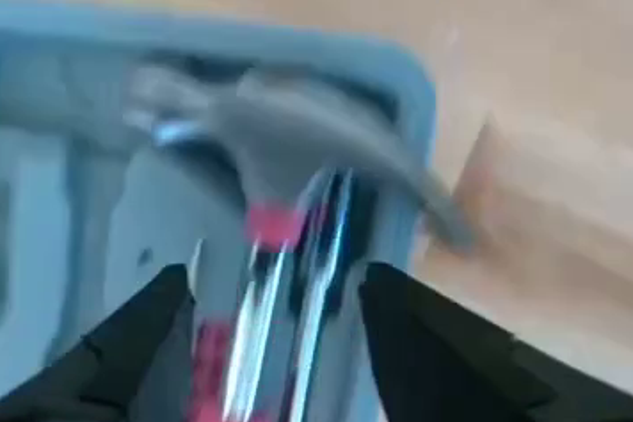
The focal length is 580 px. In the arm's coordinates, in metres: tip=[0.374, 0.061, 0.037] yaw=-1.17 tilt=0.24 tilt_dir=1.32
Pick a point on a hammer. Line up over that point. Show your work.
Hammer: pixel (264, 267)
Going straight down, the gripper lands at: (300, 257)
Gap right in the picture ≈ -0.009 m
Gap up in the picture ≈ -0.003 m
Picture right, in the arm's axes = (cos(yaw), sin(yaw)) = (cos(-1.17), sin(-1.17)) = (0.390, -0.921)
Picture up, in the arm's axes = (-sin(yaw), cos(yaw)) = (0.921, 0.390)
Move = gap right × picture right + gap up × picture up = -0.009 × (0.390, -0.921) + (-0.003) × (0.921, 0.390) = (-0.006, 0.007) m
Goal = tip + move = (0.374, 0.061) + (-0.006, 0.007) = (0.368, 0.068) m
Distance to move = √((-0.006)² + 0.007²) = 0.009 m
Already lined up (within 0.02 m)? 0.009 < 0.02, so yes
